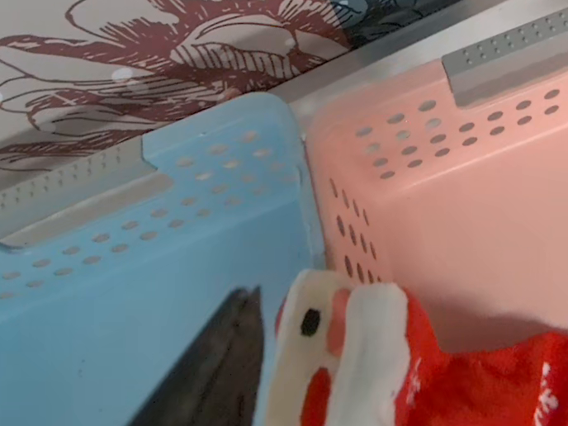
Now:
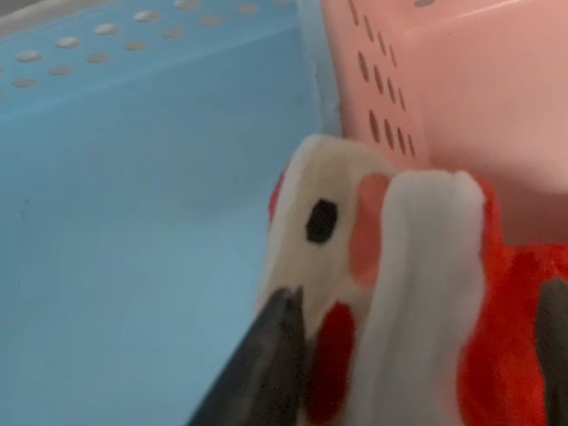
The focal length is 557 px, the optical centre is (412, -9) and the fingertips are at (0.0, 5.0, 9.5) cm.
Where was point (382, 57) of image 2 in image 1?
[356, 218]
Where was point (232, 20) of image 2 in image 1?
[249, 198]
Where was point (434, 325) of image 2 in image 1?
[379, 380]
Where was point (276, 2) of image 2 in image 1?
[281, 184]
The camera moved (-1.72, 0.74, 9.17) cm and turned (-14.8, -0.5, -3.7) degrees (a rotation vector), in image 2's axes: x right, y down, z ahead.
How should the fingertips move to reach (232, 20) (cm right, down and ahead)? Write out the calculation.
Match in image 1: (249, 198)
Lens distortion: small
With the camera's turn undone = (249, 198) rotated by (14.8, 0.5, 3.7) degrees = (255, 35)
Disparity in x = 255 - 232 = 23 px
Pixels from centre = 255 - 412 = -157 px
Depth = (focal length × move right - pixels from centre × move ahead) / disparity = (557 × (-1.72) - (-157) × 9.17) / 23 = (-958.04 - (-1439.69)) / 23 = 481.65 / 23 = 20.9 cm
Right of the camera = (x - centre x) × depth / focal length = (232 - 412) × 20.9 / 557 = -6.8 cm
Down from the camera = (y - centre y) × depth / focal length = (20 - (-9)) × 20.9 / 557 = 1.1 cm
Offset = (right, down, depth) - fingertips = (-6.8, 1.1, 20.9) - (0.0, 5.0, 9.5) = (-6.8, -3.9, 11.4) cm
Would the fingertips close on that exact spot? no
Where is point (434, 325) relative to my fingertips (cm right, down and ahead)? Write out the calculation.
Match in image 1: (379, 380)
Lens distortion: small, but non-square pixels can throw off triangulation
Depth ≈ 8.0 cm
Right of the camera ≈ 0.3 cm
Down from the camera ≈ 4.5 cm
Offset = (right, down, depth) - fingertips = (0.3, 4.5, 8.0) - (0.0, 5.0, 9.5) = (0.3, -0.5, -1.5) cm
Would the fingertips close on that exact spot? maybe
